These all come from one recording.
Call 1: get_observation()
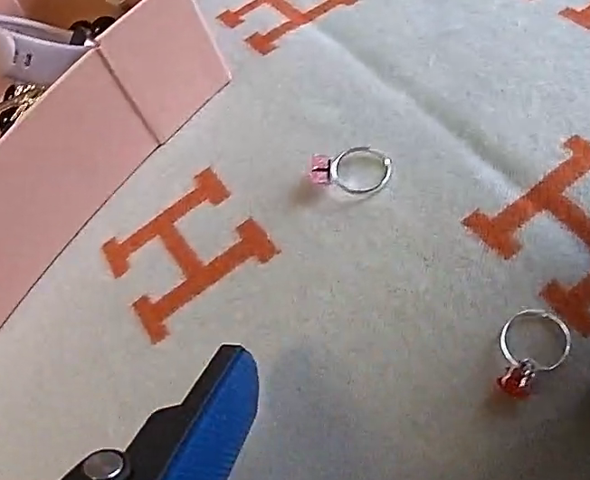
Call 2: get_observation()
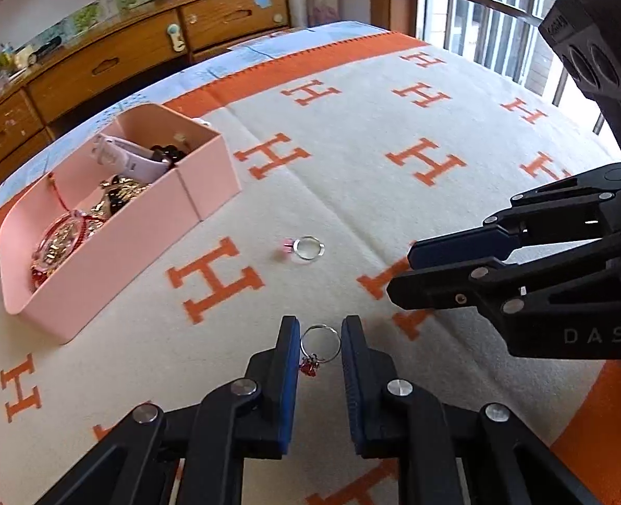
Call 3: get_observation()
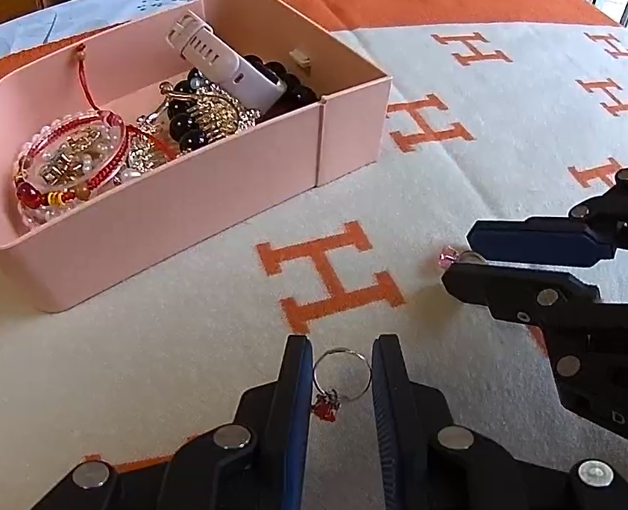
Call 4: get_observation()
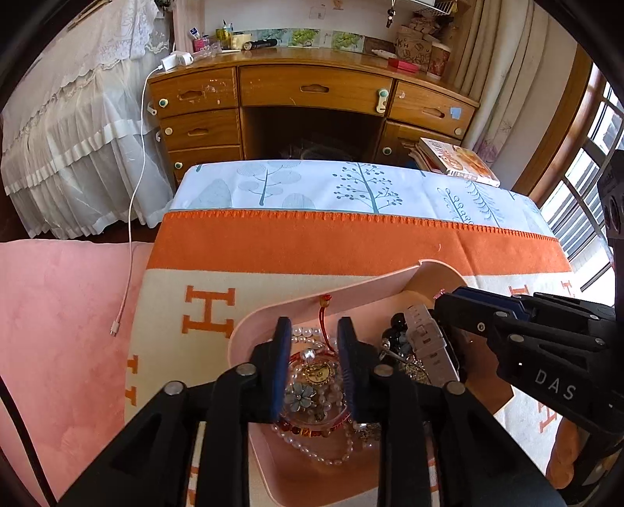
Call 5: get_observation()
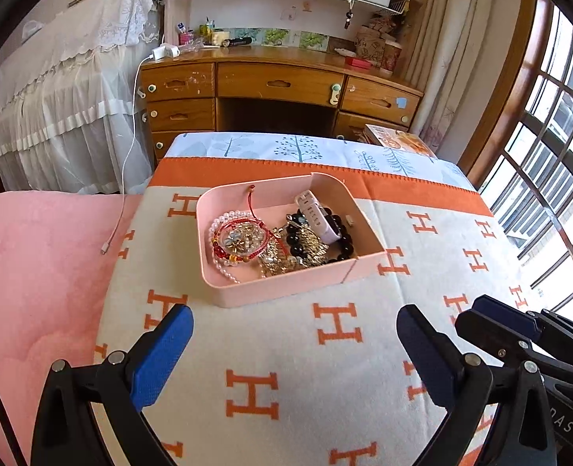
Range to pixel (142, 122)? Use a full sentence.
The z-distance from the camera to pixel (142, 122) is 927 millimetres.
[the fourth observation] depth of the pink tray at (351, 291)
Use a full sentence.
Measured from the camera, the pink tray at (351, 291) is 160 millimetres away.
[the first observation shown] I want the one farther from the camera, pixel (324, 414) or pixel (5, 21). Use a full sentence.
Of the pair pixel (324, 414) and pixel (5, 21), the one farther out is pixel (5, 21).
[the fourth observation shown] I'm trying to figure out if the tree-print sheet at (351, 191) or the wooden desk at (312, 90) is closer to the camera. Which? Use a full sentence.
In the comparison between the tree-print sheet at (351, 191) and the wooden desk at (312, 90), the closer to the camera is the tree-print sheet.
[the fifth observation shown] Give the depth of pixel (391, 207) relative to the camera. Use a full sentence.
Measured from the camera, pixel (391, 207) is 349 millimetres away.
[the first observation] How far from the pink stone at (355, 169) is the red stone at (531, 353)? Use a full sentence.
The 3D distance between the red stone at (531, 353) and the pink stone at (355, 169) comes to 74 millimetres.
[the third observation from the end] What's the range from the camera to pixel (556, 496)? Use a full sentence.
The camera sees pixel (556, 496) at a depth of 65 millimetres.
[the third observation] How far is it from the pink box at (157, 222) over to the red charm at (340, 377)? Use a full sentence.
The actual distance between the pink box at (157, 222) and the red charm at (340, 377) is close to 88 millimetres.
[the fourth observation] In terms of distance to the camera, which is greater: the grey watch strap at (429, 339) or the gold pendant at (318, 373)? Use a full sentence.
Between the grey watch strap at (429, 339) and the gold pendant at (318, 373), the one lying at greater depth is the gold pendant.
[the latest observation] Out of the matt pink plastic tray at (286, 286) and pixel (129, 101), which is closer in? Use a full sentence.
Of the matt pink plastic tray at (286, 286) and pixel (129, 101), the lower depth value goes to the matt pink plastic tray at (286, 286).
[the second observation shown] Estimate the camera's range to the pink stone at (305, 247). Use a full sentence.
From the look of it, the pink stone at (305, 247) is 188 millimetres from the camera.
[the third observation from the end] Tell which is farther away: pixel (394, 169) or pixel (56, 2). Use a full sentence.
In terms of distance to the camera, between pixel (394, 169) and pixel (56, 2) the larger belongs to pixel (56, 2).
